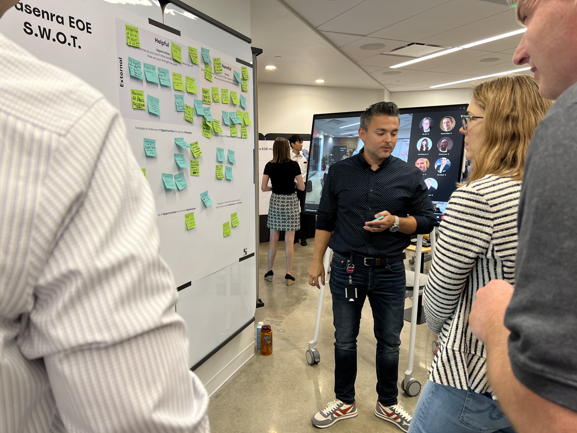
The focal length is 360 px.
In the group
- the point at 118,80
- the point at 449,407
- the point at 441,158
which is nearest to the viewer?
the point at 449,407

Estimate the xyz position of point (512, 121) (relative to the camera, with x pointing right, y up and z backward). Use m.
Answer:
(0.67, 0.28, -1.06)

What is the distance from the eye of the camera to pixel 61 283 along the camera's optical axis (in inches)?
15.4

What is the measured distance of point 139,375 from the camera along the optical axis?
406 millimetres

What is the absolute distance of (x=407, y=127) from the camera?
2.79 m

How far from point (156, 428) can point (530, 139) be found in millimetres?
1227

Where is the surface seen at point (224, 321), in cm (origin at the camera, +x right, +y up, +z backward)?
(-42, -69, -234)

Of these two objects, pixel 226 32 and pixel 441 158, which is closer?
pixel 226 32

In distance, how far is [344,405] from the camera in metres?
2.09

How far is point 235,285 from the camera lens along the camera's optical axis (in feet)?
7.98

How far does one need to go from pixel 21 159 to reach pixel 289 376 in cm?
249

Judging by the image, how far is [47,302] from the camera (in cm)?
40

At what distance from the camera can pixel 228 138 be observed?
2.27 m

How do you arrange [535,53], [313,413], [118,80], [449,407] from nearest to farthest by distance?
[535,53] → [449,407] → [118,80] → [313,413]

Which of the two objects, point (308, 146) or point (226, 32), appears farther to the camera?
point (308, 146)

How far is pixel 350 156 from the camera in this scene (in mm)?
2416

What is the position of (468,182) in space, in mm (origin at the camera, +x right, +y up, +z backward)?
(551, 103, -1085)

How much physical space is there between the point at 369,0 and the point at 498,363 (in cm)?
425

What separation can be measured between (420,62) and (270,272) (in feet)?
16.3

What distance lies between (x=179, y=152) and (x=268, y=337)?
163 cm

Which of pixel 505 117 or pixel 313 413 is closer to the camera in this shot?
pixel 505 117

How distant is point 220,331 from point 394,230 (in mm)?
1281

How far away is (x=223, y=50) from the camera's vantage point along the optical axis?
85.3 inches
